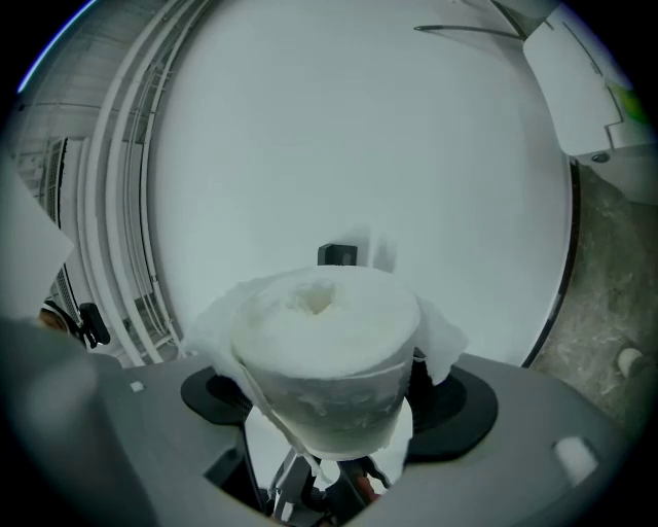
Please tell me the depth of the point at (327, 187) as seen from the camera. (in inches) 16.5
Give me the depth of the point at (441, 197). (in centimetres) 35.8
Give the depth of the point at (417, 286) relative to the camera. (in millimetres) 451
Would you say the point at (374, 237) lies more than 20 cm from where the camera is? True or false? true
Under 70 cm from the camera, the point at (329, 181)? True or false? true
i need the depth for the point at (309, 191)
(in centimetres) 43.2
